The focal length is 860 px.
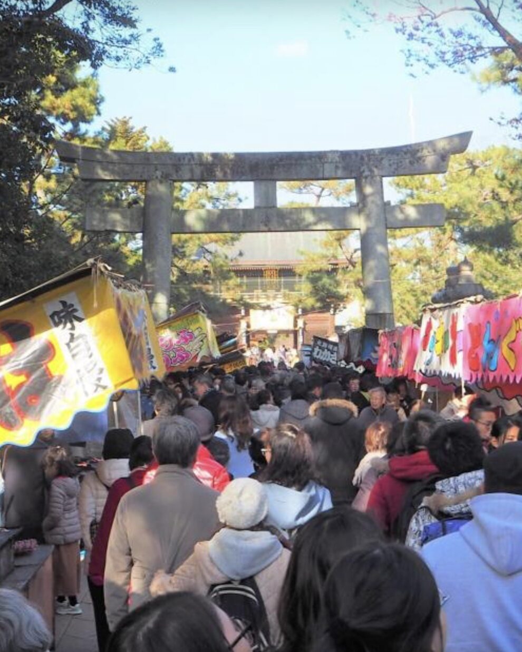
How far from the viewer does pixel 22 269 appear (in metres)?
12.1

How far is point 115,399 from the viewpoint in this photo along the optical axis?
7945 mm

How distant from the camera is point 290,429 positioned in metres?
4.87

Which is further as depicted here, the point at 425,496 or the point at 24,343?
the point at 24,343

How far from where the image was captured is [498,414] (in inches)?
308

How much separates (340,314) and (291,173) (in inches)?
1501

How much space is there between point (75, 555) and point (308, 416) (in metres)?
2.45

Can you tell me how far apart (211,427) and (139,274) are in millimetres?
18600

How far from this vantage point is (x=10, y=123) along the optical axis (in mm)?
11953

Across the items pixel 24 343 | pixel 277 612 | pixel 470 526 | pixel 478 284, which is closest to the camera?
pixel 277 612

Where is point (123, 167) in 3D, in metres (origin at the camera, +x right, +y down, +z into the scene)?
(-3.03, -3.48, 18.86)

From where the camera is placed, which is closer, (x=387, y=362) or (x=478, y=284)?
(x=478, y=284)

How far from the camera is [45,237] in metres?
13.5

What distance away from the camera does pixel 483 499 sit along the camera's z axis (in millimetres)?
2596

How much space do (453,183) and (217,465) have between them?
26.2 m

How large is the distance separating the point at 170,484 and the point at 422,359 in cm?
674

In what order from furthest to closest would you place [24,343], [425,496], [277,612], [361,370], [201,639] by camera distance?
1. [361,370]
2. [24,343]
3. [425,496]
4. [277,612]
5. [201,639]

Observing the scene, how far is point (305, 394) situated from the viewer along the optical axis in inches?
407

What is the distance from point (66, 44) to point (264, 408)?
5850 millimetres

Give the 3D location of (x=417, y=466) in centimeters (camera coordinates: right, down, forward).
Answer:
(76, 69, 417)

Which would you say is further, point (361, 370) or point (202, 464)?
point (361, 370)

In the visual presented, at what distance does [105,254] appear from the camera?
22.0 m

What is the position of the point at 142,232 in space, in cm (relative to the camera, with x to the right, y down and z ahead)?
(-266, -211, 1927)
